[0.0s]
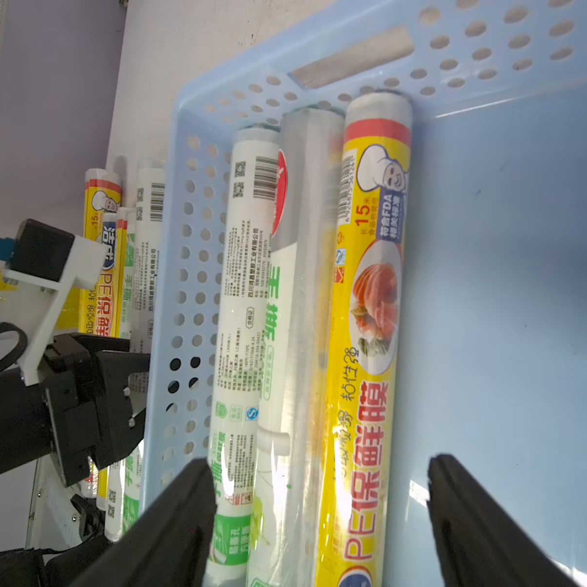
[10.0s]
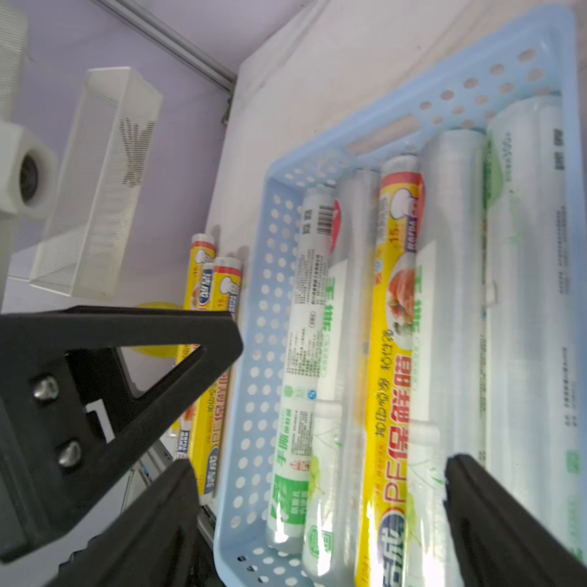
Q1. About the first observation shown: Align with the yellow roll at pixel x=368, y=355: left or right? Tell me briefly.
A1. My answer: right.

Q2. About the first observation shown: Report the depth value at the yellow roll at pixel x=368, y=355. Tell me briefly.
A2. About 17.8 centimeters from the camera.

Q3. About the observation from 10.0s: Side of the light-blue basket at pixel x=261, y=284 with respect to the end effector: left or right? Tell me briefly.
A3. Left, no doubt.

